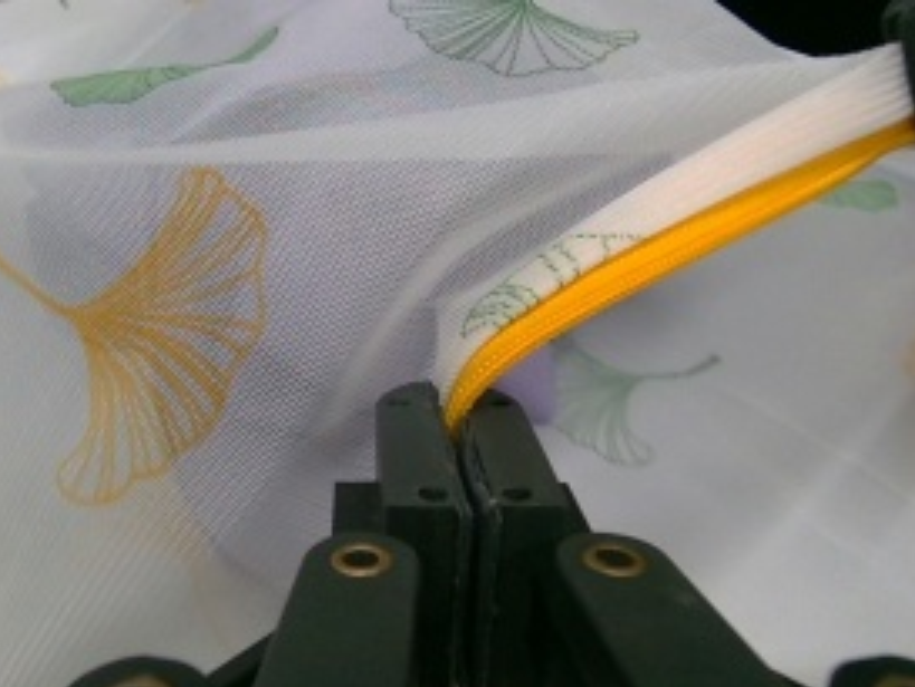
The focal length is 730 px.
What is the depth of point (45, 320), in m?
0.18
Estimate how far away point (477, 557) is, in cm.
8.0
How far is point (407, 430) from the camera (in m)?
0.10
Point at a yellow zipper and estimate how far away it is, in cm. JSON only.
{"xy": [749, 209], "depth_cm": 9.1}
